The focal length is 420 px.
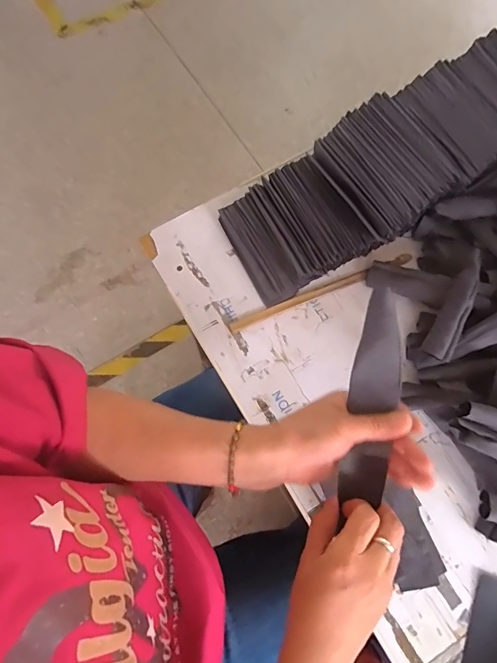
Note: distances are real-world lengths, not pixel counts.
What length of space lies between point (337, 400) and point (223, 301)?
242 millimetres

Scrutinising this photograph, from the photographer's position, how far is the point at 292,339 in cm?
55.6

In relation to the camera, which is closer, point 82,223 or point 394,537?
point 394,537

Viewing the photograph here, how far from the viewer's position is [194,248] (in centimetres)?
58.9

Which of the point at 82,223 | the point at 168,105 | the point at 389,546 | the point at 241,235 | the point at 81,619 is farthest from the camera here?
the point at 168,105

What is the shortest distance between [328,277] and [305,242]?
0.059m

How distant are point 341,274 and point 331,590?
388 mm

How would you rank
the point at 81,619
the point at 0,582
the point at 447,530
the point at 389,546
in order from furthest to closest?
the point at 447,530 → the point at 389,546 → the point at 81,619 → the point at 0,582

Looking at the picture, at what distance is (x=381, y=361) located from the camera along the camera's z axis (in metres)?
0.379

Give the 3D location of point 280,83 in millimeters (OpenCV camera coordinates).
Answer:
(119, -929, 1569)

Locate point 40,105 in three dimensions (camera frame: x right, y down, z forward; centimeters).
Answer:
(-83.8, -90.8, 168.5)

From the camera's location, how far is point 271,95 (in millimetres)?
1585

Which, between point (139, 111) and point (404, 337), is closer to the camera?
point (404, 337)

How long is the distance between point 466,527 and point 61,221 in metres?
1.513

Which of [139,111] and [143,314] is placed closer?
[143,314]

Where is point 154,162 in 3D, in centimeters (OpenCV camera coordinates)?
(-37.9, -68.3, 169.7)

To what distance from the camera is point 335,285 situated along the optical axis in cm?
57.7

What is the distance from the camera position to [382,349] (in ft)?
1.242

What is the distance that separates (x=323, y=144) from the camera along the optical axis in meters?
0.539

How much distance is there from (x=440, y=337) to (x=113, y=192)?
1503 millimetres

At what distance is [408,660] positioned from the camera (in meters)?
0.456

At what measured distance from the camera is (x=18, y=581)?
8.80 inches

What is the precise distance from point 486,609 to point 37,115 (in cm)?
202.9
